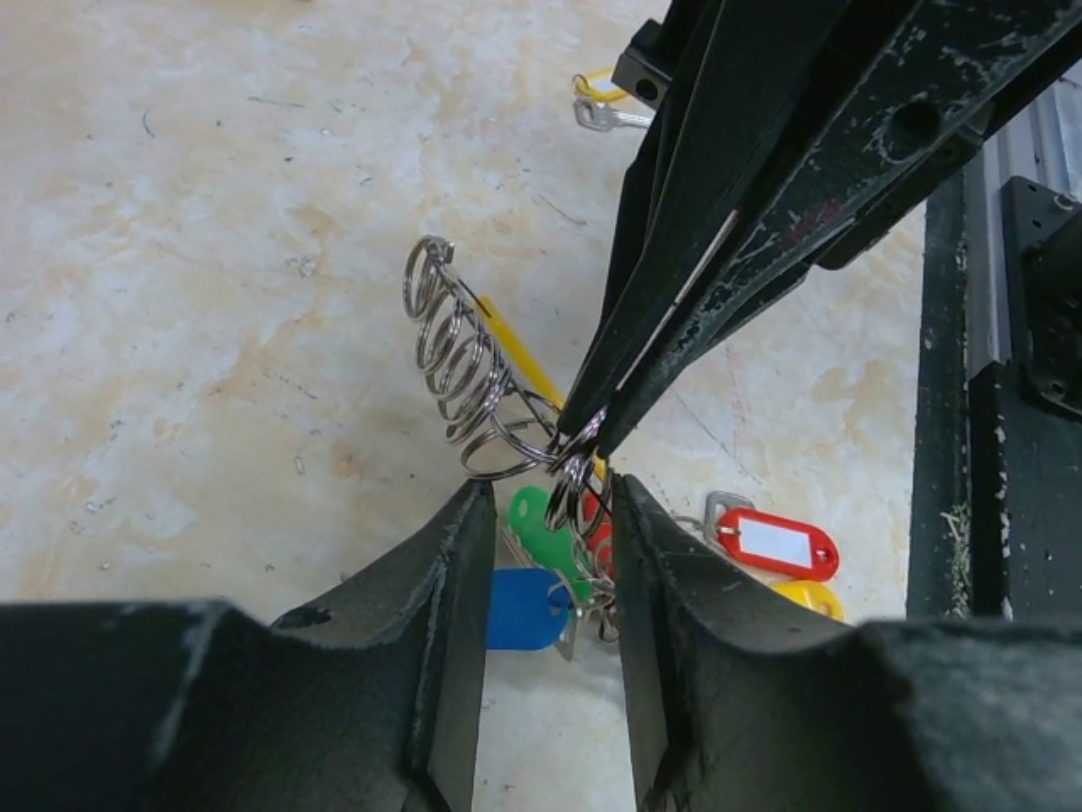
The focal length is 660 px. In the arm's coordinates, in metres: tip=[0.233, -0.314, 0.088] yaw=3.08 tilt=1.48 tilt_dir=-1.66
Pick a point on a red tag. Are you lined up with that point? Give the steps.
Red tag: pixel (761, 540)
Going straight down, the gripper lands at: (517, 574)
Offset right in the picture ~ 0.092 m
Offset up in the picture ~ 0.028 m
Picture right, in the arm's axes = (cos(yaw), sin(yaw)) = (cos(3.08), sin(3.08)) = (-0.998, 0.062)
Picture up, in the arm's axes = (-sin(yaw), cos(yaw)) = (-0.062, -0.998)
Move = offset right * picture right + offset up * picture up = 0.092 * (-0.998, 0.062) + 0.028 * (-0.062, -0.998) = (-0.094, -0.022) m
Target = tip + move = (0.233, -0.314) + (-0.094, -0.022) = (0.139, -0.336) m
Distance to move = sqrt((-0.094)**2 + (-0.022)**2) = 0.097 m
Lined up (within 0.02 m)? 0.097 >= 0.02, so no
